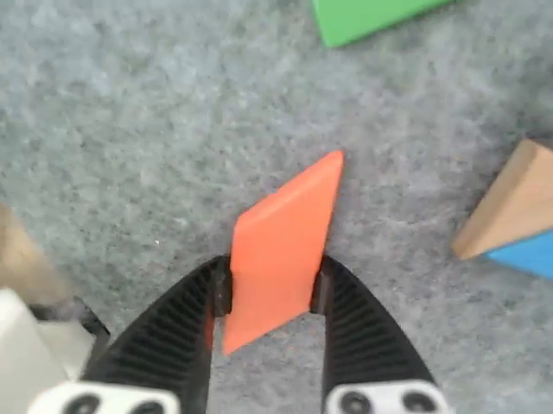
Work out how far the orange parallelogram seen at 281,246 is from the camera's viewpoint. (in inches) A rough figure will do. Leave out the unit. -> 4
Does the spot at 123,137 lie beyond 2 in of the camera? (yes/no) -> yes
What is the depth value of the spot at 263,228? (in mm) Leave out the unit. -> 104
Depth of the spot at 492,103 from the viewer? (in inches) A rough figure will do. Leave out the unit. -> 4
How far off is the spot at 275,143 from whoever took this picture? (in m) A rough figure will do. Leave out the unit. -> 0.10
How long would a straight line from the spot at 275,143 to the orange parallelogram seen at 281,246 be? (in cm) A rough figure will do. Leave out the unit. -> 3
